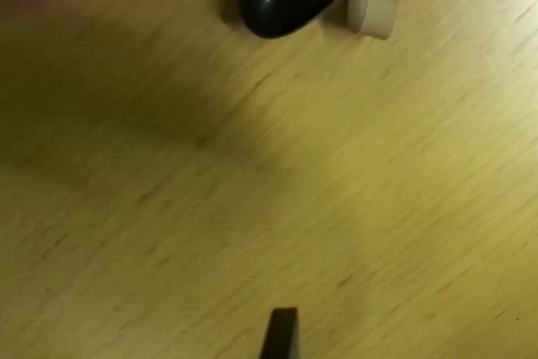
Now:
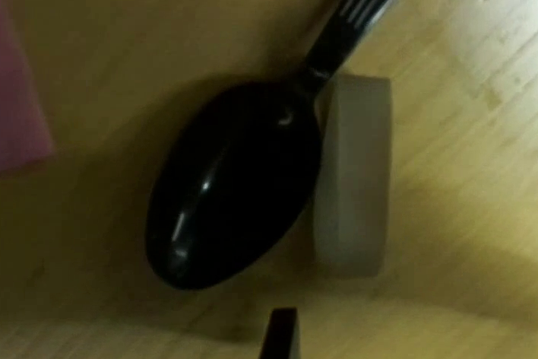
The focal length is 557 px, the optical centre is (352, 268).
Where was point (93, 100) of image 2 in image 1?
out of view
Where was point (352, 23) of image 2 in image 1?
out of view
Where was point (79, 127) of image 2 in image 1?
out of view
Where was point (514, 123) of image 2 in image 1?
out of view
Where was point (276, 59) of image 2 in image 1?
out of view
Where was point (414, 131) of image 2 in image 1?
out of view
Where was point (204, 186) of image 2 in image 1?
out of view
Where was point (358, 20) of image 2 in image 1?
out of view
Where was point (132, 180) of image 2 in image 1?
out of view
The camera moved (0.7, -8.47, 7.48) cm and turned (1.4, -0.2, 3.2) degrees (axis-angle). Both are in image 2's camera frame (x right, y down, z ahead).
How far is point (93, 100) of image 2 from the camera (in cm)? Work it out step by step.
In image 1: out of view, so can't triangulate
Depth ≈ 14.1 cm
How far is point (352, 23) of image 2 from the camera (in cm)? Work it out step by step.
In image 1: out of view, so can't triangulate
Depth ≈ 13.3 cm
